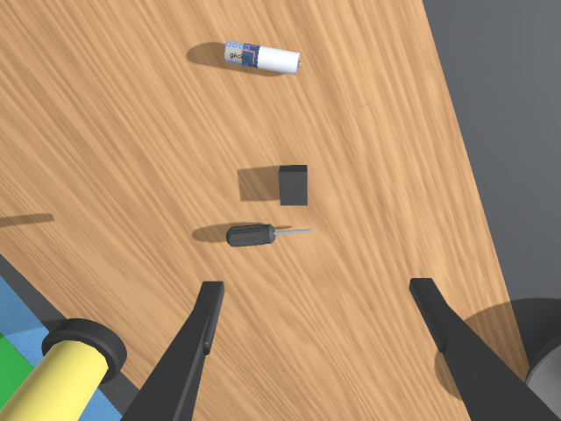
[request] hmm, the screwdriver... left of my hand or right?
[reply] left
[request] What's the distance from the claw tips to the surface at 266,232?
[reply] 0.125 m
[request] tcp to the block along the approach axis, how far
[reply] 0.113 m
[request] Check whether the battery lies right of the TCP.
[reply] no
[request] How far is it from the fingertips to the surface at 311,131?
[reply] 0.136 m
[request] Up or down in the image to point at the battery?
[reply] up
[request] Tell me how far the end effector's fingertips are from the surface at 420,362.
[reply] 0.272 m
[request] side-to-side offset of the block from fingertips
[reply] left by 0.009 m
